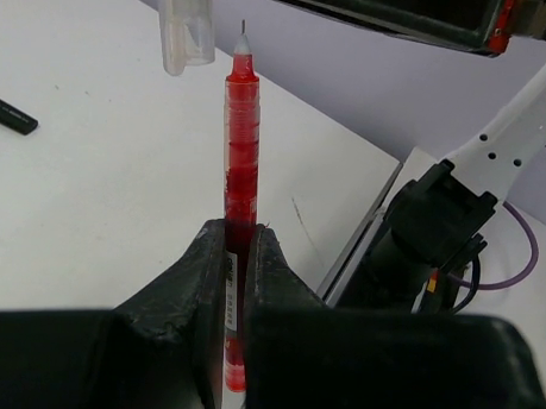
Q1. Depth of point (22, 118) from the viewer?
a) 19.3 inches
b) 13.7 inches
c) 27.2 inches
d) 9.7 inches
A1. a)

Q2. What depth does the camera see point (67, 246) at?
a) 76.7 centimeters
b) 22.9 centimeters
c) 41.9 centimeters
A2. c)

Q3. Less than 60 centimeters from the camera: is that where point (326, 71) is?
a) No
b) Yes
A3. a)

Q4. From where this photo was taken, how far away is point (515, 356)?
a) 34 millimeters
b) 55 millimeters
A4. a)

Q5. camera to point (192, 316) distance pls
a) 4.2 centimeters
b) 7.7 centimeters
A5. b)

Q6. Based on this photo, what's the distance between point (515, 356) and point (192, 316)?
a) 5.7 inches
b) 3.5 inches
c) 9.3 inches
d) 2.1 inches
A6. d)

